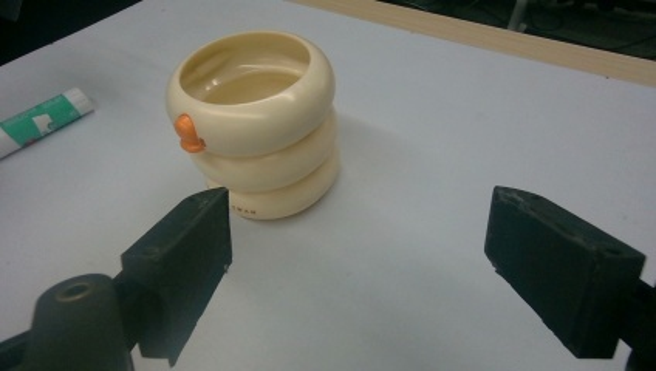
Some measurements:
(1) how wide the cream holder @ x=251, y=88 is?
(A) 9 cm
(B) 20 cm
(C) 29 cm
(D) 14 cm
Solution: A
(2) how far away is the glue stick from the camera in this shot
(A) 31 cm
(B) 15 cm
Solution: A
